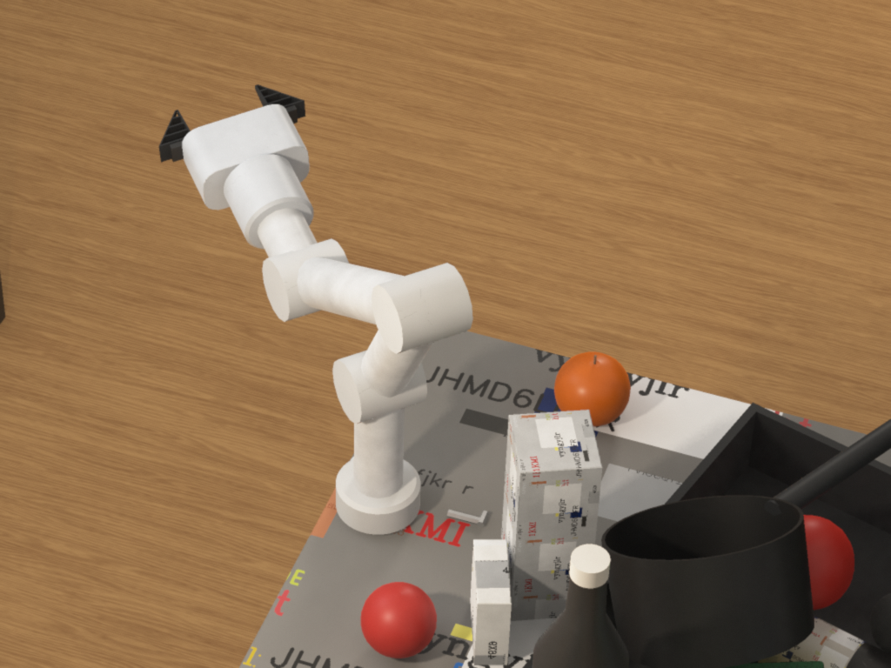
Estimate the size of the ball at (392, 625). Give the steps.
True size: about 6.5 cm
Edge pixels: (372, 646), (425, 593)
Size in the image = sqrt((425 - 372)^2 + (646 - 593)^2) = 75 px
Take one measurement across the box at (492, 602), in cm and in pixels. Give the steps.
True size: about 3.6 cm
Edge pixels: (471, 602), (511, 602)
Size in the image = 511 - 471 = 40 px
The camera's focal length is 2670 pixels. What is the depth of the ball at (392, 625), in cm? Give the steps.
Distance = focal length * true size / size in the image = 2670 * 6.5 / 75 = 231.4 cm
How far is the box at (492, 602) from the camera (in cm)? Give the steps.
Distance = focal length * true size / size in the image = 2670 * 3.6 / 40 = 240.3 cm
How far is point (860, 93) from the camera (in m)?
4.162
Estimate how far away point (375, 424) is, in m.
2.370
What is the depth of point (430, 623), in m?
2.310
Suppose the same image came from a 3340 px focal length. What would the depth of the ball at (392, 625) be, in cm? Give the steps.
Distance = focal length * true size / size in the image = 3340 * 6.5 / 75 = 289.5 cm
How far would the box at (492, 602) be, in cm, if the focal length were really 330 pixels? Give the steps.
Distance = focal length * true size / size in the image = 330 * 3.6 / 40 = 29.7 cm
